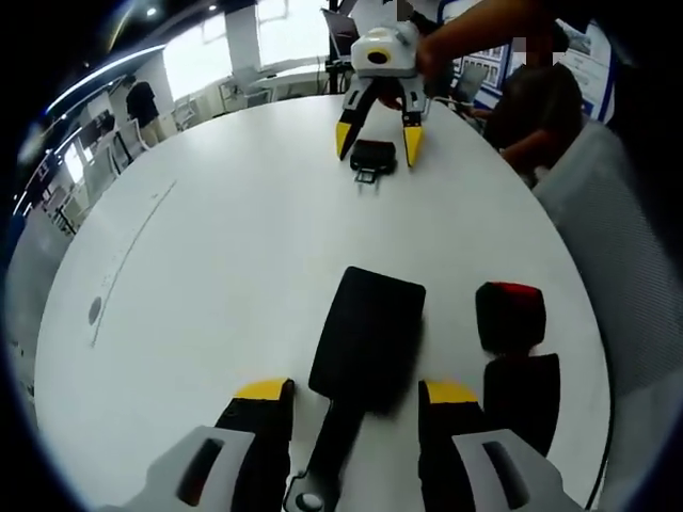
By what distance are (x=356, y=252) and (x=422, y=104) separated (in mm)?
204

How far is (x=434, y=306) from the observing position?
149 mm

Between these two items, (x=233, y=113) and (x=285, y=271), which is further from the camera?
(x=233, y=113)

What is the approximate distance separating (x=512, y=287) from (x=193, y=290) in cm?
24.5

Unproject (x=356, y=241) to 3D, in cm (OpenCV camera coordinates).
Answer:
(0.5, -2.5, 18.2)

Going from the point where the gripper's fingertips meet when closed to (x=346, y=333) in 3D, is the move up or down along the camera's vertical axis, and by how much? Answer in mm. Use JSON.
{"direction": "up", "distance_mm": 28}

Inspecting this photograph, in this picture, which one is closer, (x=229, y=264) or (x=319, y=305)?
(x=319, y=305)

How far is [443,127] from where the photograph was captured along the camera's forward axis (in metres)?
0.34

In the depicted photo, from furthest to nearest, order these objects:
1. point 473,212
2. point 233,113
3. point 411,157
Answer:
point 233,113
point 411,157
point 473,212

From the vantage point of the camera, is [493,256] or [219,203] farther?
[219,203]

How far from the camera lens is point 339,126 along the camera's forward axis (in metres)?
0.24

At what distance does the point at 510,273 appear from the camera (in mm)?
162

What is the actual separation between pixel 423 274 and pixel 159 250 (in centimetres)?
27.6

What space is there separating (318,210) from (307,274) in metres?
0.07

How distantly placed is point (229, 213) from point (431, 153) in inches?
10.77

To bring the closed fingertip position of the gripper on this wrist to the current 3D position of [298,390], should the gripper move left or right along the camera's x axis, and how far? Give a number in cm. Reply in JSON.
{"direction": "left", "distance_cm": 3.5}

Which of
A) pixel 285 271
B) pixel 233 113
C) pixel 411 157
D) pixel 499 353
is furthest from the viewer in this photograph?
pixel 233 113

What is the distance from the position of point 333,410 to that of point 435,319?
0.09 meters

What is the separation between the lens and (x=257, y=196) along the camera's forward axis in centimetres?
22.3

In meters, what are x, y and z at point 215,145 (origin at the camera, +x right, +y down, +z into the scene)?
(-0.277, -0.259, 0.344)

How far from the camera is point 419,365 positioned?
0.13m

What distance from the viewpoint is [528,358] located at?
9.2 centimetres

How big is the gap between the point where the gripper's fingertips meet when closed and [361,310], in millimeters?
38

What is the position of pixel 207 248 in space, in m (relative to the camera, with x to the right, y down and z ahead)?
(-0.138, -0.024, 0.185)

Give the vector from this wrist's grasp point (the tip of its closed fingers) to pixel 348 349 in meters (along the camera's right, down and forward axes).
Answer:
(-0.005, -0.020, -0.008)

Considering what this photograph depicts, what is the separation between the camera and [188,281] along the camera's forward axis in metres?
0.16

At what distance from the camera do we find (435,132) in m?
0.32
